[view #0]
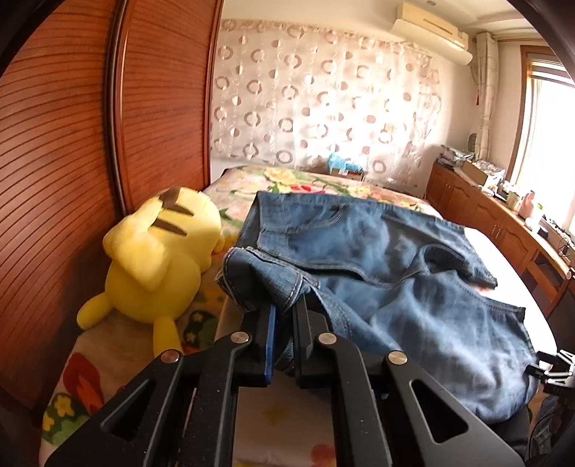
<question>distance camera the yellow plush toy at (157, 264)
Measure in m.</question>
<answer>About 0.4 meters.</answer>
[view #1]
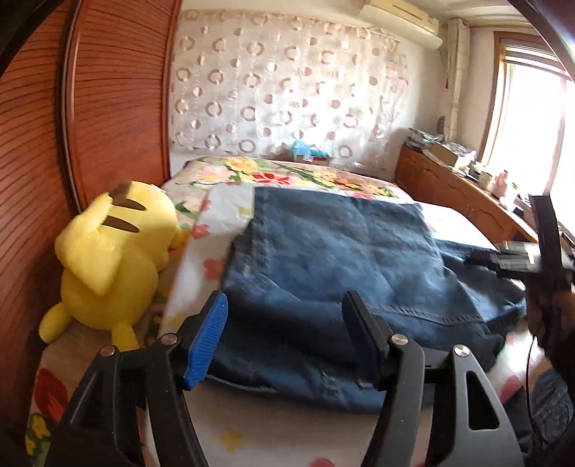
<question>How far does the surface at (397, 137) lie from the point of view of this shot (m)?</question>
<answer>About 1.9 meters.</answer>
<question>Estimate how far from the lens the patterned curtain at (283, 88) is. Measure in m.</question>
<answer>About 1.6 meters.</answer>
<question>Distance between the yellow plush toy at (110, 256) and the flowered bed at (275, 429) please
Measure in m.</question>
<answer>About 0.4 meters.</answer>
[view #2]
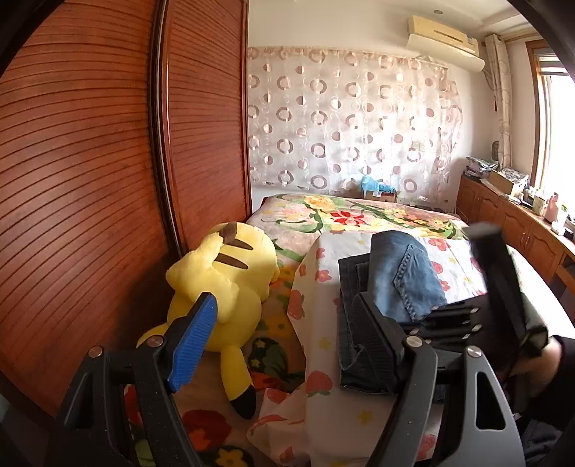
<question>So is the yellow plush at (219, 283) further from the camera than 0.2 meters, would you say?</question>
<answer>Yes.</answer>
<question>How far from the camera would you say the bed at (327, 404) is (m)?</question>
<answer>About 0.2 meters.</answer>
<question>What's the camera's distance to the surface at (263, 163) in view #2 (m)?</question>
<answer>About 2.1 meters.</answer>
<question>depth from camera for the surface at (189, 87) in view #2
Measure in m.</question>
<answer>About 0.6 meters.</answer>
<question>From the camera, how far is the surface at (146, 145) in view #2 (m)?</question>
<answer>About 0.5 meters.</answer>
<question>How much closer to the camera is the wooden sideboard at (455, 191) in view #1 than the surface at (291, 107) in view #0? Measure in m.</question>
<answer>0.4 meters.</answer>
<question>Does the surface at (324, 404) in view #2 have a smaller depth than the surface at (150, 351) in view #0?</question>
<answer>Yes.</answer>
